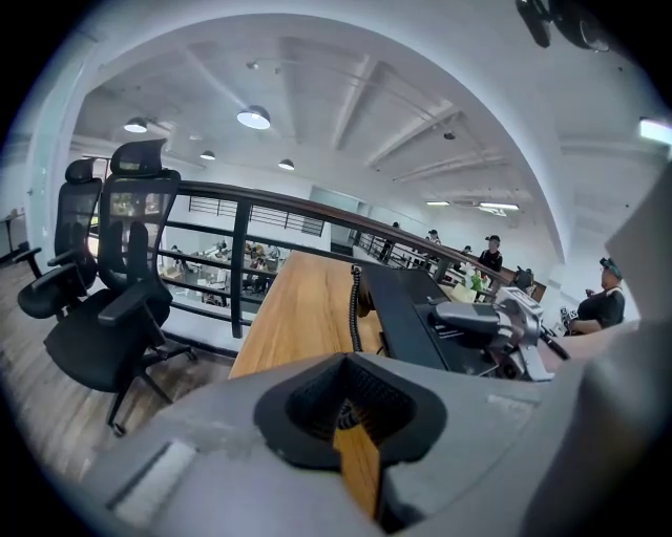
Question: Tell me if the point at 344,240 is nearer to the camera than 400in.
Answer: Yes

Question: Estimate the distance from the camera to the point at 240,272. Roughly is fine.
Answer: About 32in

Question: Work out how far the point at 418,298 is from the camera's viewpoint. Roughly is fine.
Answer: About 8in

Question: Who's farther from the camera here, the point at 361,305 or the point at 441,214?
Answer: The point at 441,214

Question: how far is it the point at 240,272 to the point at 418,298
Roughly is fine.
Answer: About 35in

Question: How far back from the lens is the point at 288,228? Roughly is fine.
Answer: About 228in

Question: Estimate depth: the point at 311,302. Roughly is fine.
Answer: About 14in

